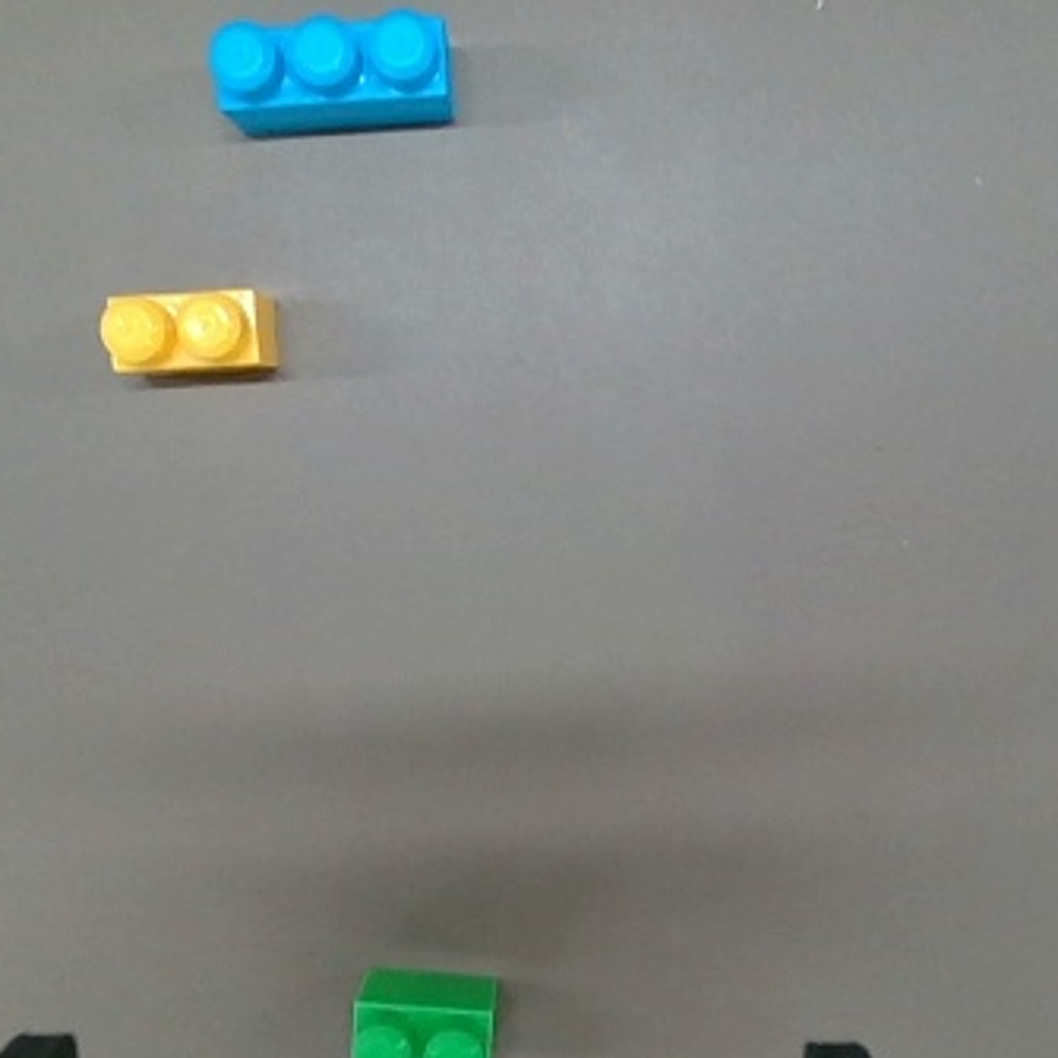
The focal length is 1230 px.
Which side should I shove the blue three-stud brick at pixel (314, 77) from, left or right, so it slides out of the frame across the closer side edge?
right

Is it wrong to say that the yellow block at pixel (194, 330) sits right of the green brick at pixel (421, 1018) from the camera's point of view?
yes

Counting objects from the left edge of the photo, would the green brick at pixel (421, 1018) be counted before the yellow block at pixel (194, 330)?
no

